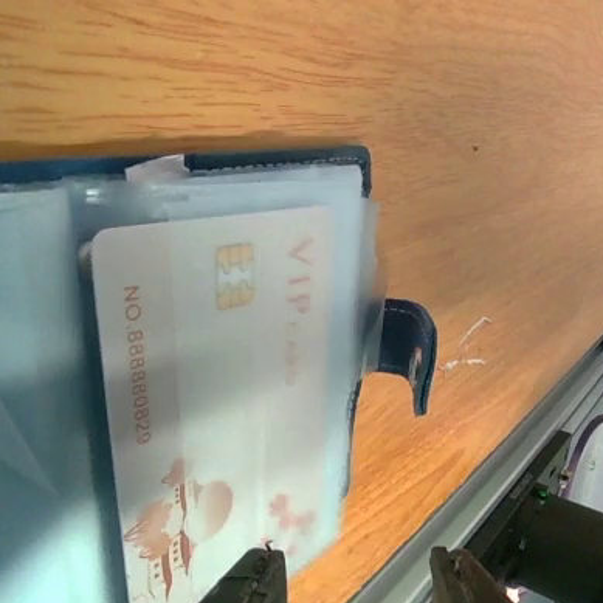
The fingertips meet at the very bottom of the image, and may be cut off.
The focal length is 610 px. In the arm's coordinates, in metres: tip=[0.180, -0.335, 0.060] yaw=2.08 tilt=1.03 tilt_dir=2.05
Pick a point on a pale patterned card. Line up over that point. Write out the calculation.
Pale patterned card: pixel (213, 303)
Going straight down, the gripper lands at: (185, 498)
Offset right in the image ~ 0.012 m
Offset up in the image ~ 0.034 m
Image right, in the arm's axes = (cos(yaw), sin(yaw)) = (cos(2.08), sin(2.08)) = (-0.487, 0.873)
Image up, in the arm's axes = (-sin(yaw), cos(yaw)) = (-0.873, -0.487)
Move = offset right * image right + offset up * image up = 0.012 * (-0.487, 0.873) + 0.034 * (-0.873, -0.487) = (-0.036, -0.006) m
New position = tip + move = (0.180, -0.335) + (-0.036, -0.006) = (0.144, -0.341) m
Distance to move = sqrt((-0.036)**2 + (-0.006)**2) = 0.036 m
Lined up already (within 0.02 m)? 0.036 >= 0.02, so no
